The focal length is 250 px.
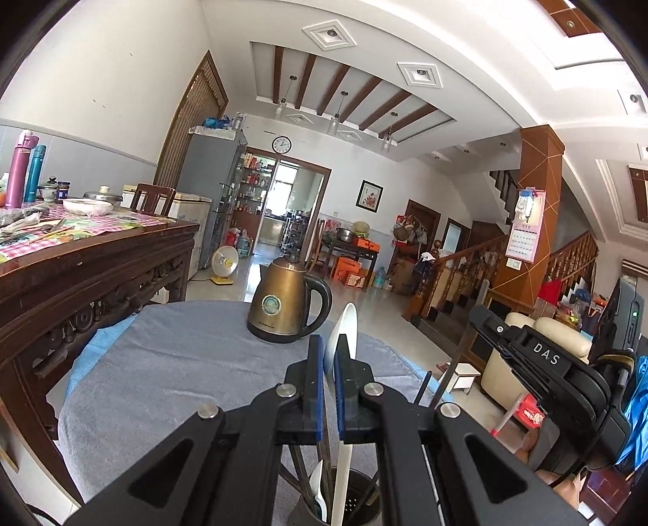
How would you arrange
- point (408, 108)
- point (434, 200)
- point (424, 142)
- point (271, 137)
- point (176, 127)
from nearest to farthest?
point (176, 127) → point (408, 108) → point (424, 142) → point (271, 137) → point (434, 200)

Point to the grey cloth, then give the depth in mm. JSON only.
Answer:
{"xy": [170, 364], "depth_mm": 401}

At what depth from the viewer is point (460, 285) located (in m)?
3.357

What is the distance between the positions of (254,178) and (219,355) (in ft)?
15.182

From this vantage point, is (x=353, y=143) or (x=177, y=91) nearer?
(x=177, y=91)

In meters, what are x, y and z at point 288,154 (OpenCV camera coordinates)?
(-0.692, -2.414, 4.395)

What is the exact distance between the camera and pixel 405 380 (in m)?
0.611

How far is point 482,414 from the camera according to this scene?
1.405 meters

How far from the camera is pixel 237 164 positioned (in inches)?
122.12

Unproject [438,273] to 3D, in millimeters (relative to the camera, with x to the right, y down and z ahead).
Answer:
(1585, -60, 3183)

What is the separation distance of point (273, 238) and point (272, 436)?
17.245ft

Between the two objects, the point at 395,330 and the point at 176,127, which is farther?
the point at 395,330

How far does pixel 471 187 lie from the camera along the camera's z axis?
15.215 ft

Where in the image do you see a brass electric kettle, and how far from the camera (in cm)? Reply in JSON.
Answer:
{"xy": [285, 303], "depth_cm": 62.8}

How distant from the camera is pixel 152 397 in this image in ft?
0.988

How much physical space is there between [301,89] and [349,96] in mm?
696

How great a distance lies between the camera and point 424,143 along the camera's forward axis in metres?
3.467

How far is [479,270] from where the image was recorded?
336.0 centimetres

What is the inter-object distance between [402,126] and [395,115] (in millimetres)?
266

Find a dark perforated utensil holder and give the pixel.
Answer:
(352, 497)

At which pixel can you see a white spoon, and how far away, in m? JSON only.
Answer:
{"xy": [345, 330], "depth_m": 0.135}

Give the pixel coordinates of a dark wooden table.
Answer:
[93, 258]
